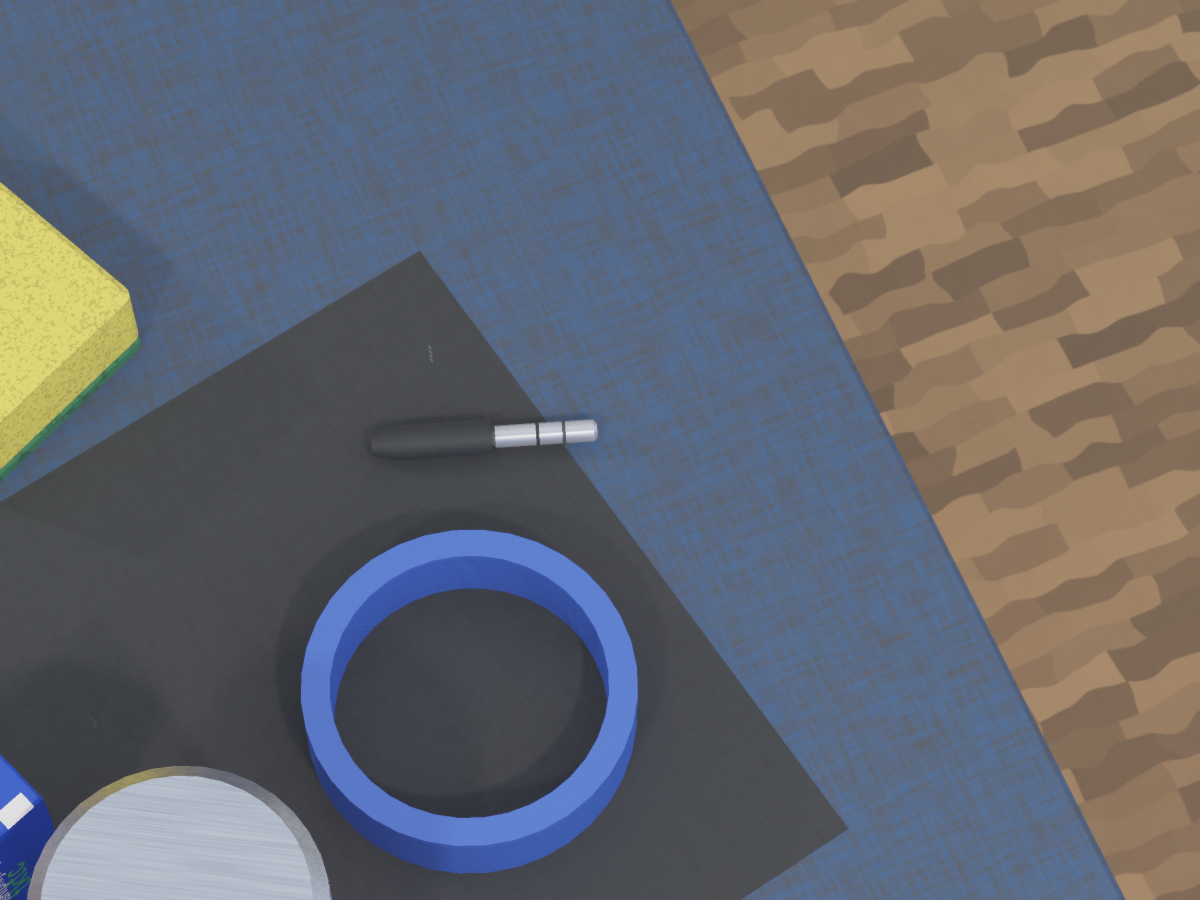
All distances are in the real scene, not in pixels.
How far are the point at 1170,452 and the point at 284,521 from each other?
0.866 metres

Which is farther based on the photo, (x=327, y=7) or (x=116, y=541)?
(x=327, y=7)

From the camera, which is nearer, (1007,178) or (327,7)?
(327,7)

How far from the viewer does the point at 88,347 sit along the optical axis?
1.088 metres

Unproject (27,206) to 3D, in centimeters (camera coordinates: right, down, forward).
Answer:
(-16.3, -6.9, 110.0)

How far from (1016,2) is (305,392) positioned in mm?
943

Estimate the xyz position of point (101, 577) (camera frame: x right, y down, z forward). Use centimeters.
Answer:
(-14.0, 3.6, 109.0)

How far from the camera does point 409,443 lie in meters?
1.097

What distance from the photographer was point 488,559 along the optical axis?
3.506 ft

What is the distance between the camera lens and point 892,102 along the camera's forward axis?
1959 millimetres

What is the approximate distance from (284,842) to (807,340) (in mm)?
258

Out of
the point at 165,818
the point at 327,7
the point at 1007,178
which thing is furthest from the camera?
the point at 1007,178

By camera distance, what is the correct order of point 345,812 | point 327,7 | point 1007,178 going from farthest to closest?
1. point 1007,178
2. point 327,7
3. point 345,812

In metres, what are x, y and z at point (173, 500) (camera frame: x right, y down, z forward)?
(-0.121, 0.014, 1.100)

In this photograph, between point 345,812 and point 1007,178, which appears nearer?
point 345,812

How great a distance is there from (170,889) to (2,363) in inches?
7.92

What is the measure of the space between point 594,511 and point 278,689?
103mm

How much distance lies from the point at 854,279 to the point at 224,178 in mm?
812

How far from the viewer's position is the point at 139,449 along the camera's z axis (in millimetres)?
1106

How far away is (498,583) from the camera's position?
1084 mm

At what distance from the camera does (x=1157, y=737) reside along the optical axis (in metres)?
1.822

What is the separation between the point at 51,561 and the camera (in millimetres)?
1092

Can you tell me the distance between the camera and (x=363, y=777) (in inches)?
40.98
